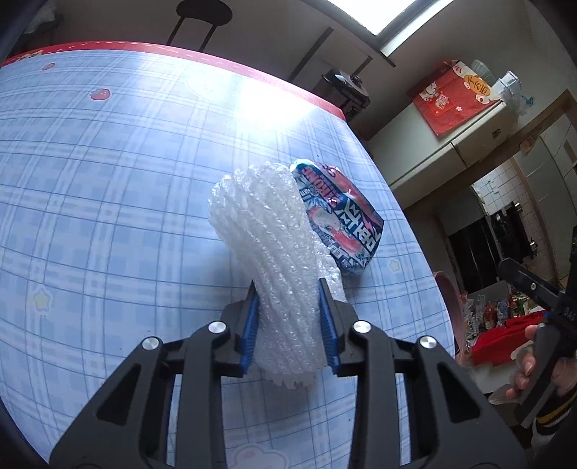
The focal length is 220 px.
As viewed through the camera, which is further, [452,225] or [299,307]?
[452,225]

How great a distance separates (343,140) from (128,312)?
36.1 centimetres

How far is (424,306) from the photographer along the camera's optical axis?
0.22 m

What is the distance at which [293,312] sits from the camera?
0.10 metres

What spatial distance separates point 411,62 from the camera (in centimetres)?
100.6

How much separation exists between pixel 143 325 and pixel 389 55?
5.362 ft

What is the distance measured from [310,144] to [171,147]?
0.585 ft

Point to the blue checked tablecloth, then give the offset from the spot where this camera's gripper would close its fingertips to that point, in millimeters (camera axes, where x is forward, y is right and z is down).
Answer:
[108, 188], offset (-9, -133, -67)

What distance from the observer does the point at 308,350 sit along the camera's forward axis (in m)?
0.10

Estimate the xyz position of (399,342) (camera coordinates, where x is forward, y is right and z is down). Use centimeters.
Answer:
(7.2, 4.3, 4.4)

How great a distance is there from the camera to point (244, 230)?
0.347 ft

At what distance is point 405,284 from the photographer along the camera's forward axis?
0.774 feet

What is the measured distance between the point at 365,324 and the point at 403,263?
8.03 inches

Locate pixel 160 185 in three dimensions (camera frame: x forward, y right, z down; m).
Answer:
(0.147, -0.098, -0.035)

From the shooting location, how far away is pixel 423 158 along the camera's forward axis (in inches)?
46.87

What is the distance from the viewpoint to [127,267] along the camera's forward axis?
0.11m

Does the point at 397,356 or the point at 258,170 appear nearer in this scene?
the point at 397,356

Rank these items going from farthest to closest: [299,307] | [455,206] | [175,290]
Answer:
[455,206] > [175,290] > [299,307]

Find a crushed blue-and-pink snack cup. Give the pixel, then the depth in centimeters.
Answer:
[343, 224], 19.4 centimeters

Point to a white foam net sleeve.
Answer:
(274, 253)
